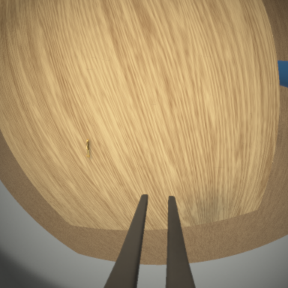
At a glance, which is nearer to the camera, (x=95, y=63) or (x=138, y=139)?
(x=95, y=63)

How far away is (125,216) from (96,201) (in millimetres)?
75

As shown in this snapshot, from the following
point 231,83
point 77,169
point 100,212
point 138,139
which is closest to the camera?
point 231,83

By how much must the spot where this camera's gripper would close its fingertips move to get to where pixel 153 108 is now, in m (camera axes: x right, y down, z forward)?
(0.002, -0.081, 0.077)

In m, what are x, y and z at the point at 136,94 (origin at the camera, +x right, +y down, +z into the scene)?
(-0.010, -0.060, 0.166)

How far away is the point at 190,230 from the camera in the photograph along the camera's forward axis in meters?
1.865

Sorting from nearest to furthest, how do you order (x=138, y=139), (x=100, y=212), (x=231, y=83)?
(x=231, y=83), (x=138, y=139), (x=100, y=212)

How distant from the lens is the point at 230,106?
153mm

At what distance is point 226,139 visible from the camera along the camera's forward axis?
0.175 metres

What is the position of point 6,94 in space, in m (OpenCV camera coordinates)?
(-0.292, -0.102, 0.192)

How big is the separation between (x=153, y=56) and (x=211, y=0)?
0.104m

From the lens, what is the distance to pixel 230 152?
184 mm

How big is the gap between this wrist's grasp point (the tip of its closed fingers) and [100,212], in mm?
276

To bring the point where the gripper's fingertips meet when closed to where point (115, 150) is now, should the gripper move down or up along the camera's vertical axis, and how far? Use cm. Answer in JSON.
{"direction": "up", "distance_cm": 2.7}

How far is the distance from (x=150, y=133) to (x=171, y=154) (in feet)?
0.147

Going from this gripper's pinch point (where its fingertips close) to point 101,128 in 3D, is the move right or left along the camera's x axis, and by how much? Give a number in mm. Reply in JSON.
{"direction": "left", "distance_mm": 69}

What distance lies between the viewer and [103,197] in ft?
0.900

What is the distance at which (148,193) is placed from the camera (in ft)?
0.815

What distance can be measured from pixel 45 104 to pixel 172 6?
0.742ft

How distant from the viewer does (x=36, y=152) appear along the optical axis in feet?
0.818

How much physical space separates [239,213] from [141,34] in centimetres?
38.3

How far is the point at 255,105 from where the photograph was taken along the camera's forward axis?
14.4 cm

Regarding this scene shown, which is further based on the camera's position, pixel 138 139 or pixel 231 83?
pixel 138 139

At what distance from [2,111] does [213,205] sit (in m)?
0.510

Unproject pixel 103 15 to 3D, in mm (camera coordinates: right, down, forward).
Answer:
(-53, -154, 120)

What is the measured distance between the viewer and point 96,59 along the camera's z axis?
5.92 inches

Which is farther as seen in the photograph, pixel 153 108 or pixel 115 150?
pixel 115 150
